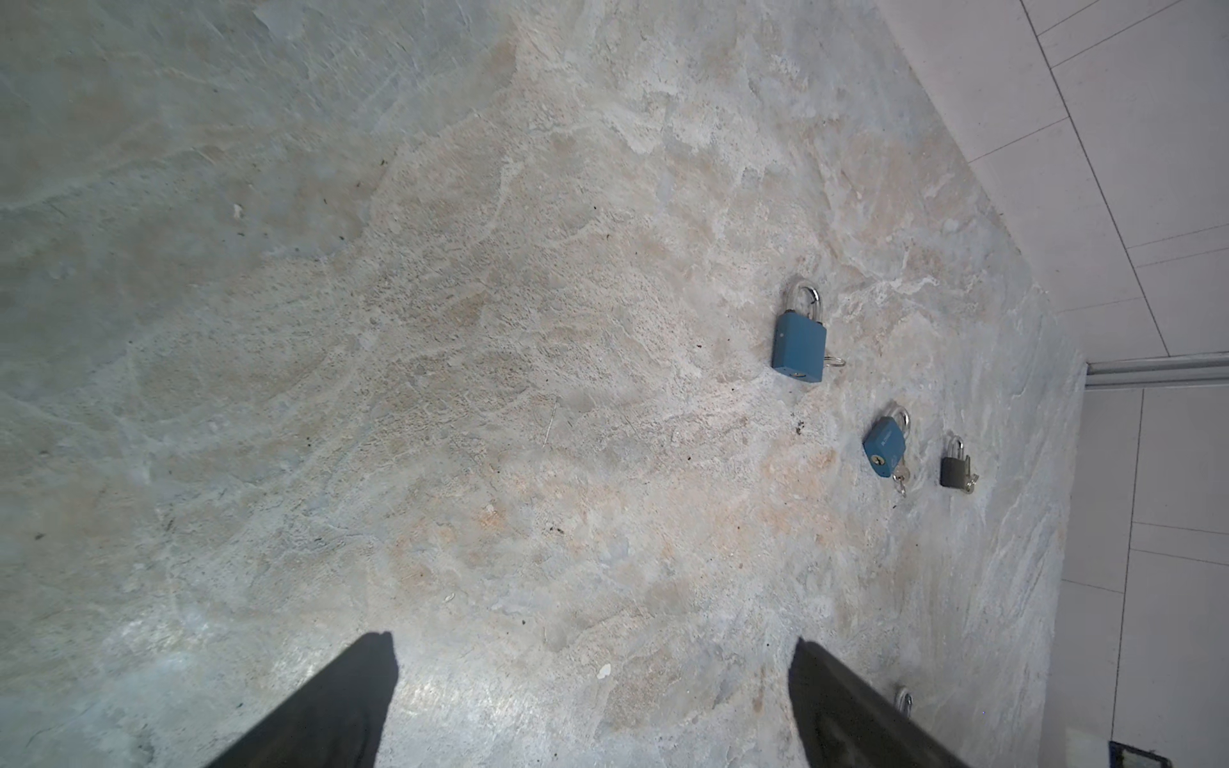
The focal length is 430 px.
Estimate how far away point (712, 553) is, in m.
0.288
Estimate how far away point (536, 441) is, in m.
0.229
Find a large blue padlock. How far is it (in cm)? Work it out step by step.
Location: (800, 340)
Edge pixels: (786, 305), (814, 381)
Apparent size = √((814 - 786)² + (381 - 305)²) = 81 px
Actual size ≈ 5.8 cm
Depth = focal length · actual size / apparent size = 430 · 5.8 / 81 = 30.8 cm
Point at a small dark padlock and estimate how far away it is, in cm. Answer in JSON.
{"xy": [957, 475], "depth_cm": 43.6}
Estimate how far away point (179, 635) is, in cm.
16.0
